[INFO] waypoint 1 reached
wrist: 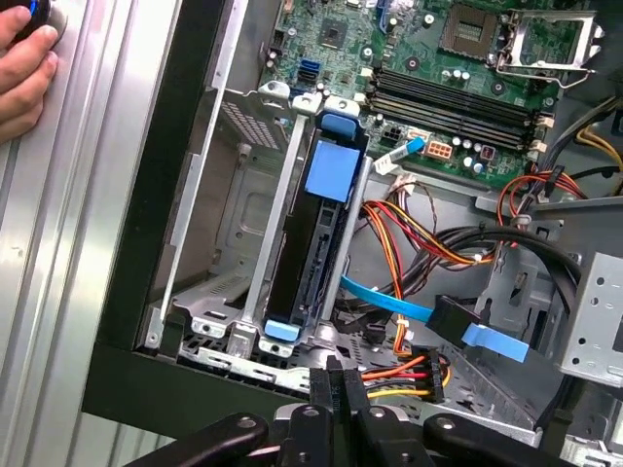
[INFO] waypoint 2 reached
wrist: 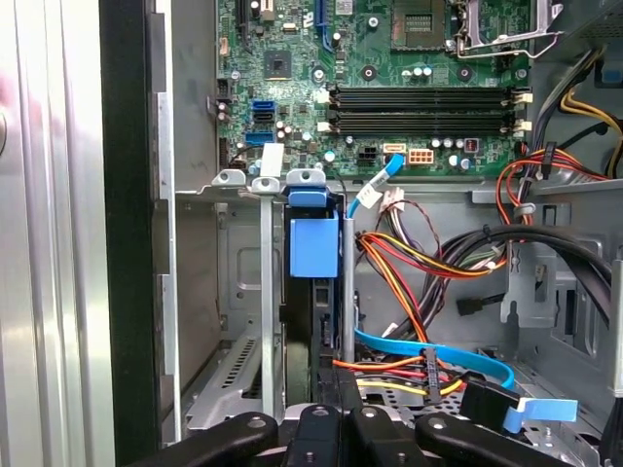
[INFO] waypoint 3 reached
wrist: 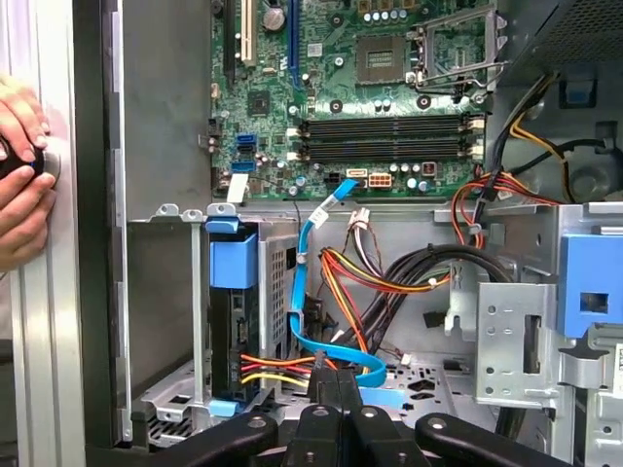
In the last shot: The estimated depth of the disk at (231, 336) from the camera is 22 cm.
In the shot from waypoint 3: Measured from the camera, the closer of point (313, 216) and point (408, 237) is point (313, 216).
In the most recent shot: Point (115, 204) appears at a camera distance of 22 cm.
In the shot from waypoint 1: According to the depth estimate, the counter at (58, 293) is 36 cm from the camera.
